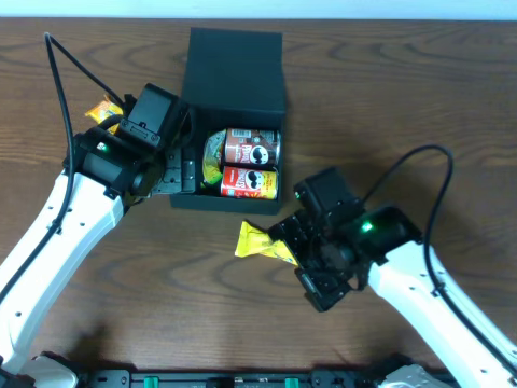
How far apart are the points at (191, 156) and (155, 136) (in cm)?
15.7
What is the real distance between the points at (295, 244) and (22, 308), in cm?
39.9
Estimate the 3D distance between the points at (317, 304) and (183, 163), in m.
0.275
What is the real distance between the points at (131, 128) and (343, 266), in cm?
27.9
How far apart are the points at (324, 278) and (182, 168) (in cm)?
25.2
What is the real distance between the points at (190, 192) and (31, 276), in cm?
29.9
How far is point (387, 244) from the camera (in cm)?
51.3
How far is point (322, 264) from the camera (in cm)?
64.7
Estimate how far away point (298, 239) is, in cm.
69.9
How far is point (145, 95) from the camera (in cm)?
53.7
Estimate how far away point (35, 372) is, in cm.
55.1
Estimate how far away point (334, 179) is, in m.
0.598
